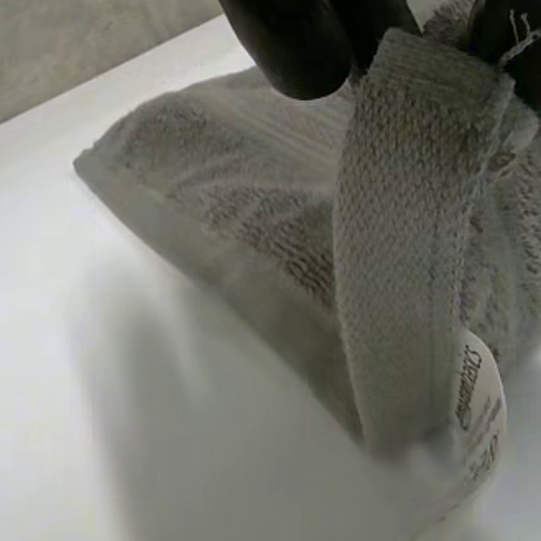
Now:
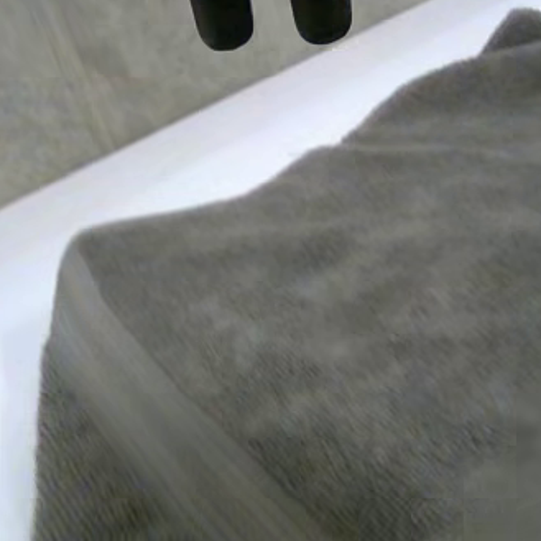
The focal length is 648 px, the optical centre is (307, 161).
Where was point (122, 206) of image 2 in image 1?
[170, 88]
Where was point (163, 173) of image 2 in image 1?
[216, 55]
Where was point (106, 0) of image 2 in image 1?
out of view
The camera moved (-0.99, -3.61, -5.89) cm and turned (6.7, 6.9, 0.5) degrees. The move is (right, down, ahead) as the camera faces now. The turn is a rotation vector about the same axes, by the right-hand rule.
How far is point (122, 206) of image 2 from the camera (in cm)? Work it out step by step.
In image 1: (170, 88)
Lens distortion: small
Corrected for the turn = (170, 88) rotated by (-6.7, -6.9, -0.5) degrees = (87, 165)
Parallax in y = 165 - 206 = -41 px
Pixels from centre = 165 - 161 = 4 px
Depth = (focal length * move down - pixels from centre * move ahead) / parallax = (648 * (-3.61) - 4 * (-5.89)) / (-41) = (-2339.28 - (-23.56)) / (-41) = -2315.72 / (-41) = 56.5 cm
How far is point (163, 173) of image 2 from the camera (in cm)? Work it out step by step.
In image 1: (216, 55)
Lens distortion: small
Corrected for the turn = (216, 55) rotated by (-6.7, -6.9, -0.5) degrees = (136, 131)
Parallax in y = 131 - 173 = -42 px
Pixels from centre = 131 - 161 = -30 px
Depth = (focal length * move down - pixels from centre * move ahead) / parallax = (648 * (-3.61) - (-30) * (-5.89)) / (-42) = (-2339.28 - 176.7) / (-42) = -2515.98 / (-42) = 59.9 cm
